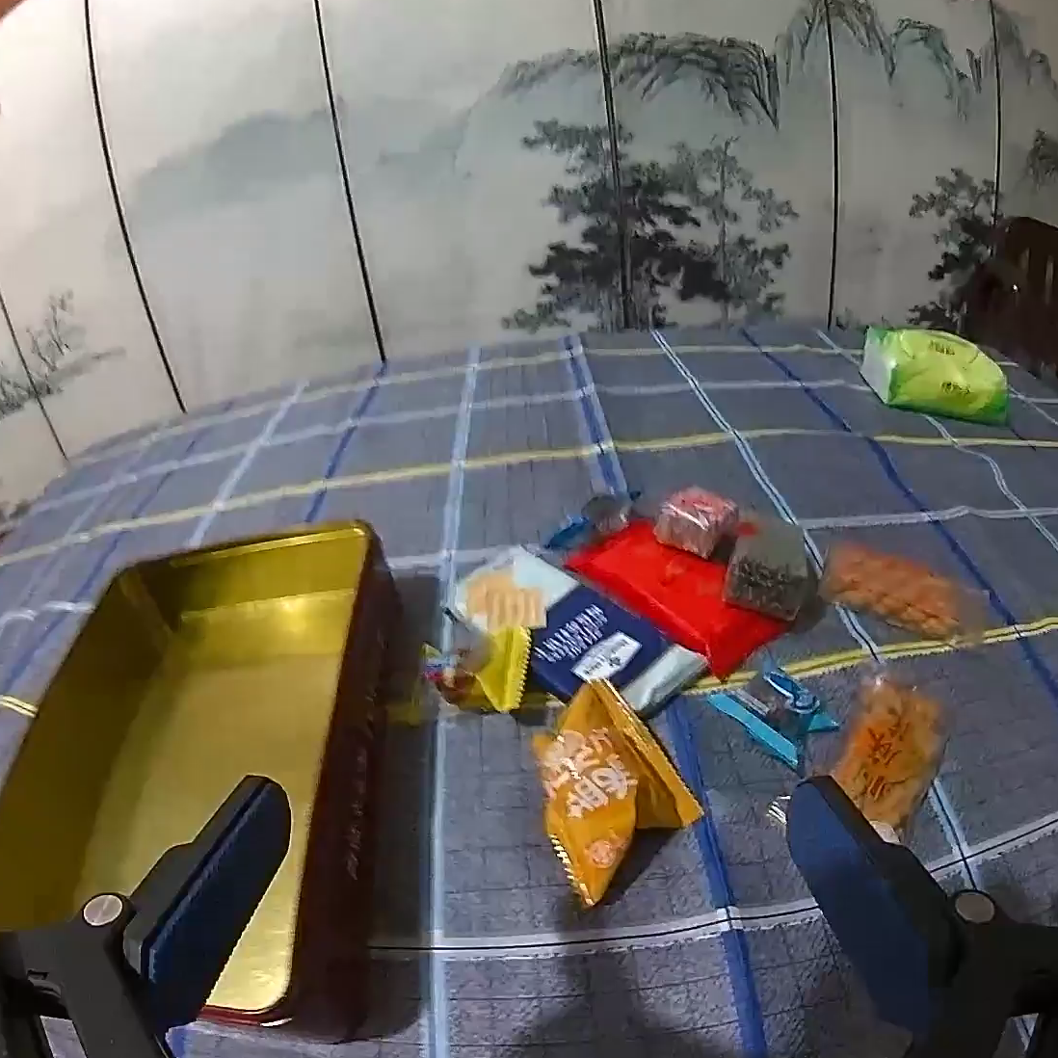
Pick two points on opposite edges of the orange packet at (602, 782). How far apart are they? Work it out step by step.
Physical span ≈ 4.9 cm
Opposite edges: (546, 829), (655, 739)
Apparent span = √((655 − 546)² + (829 − 739)²) = 141 px
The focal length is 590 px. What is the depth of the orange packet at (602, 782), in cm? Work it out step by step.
Distance from the camera = focal length × physical span ÷ apparent span = 590 × 4.9 ÷ 141 = 20.5 cm
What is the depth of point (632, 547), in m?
0.316
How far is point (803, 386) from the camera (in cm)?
50.7
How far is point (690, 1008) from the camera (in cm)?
15.3
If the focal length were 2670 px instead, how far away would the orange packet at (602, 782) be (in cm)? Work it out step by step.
Distance from the camera = focal length × physical span ÷ apparent span = 2670 × 4.9 ÷ 141 = 92.8 cm
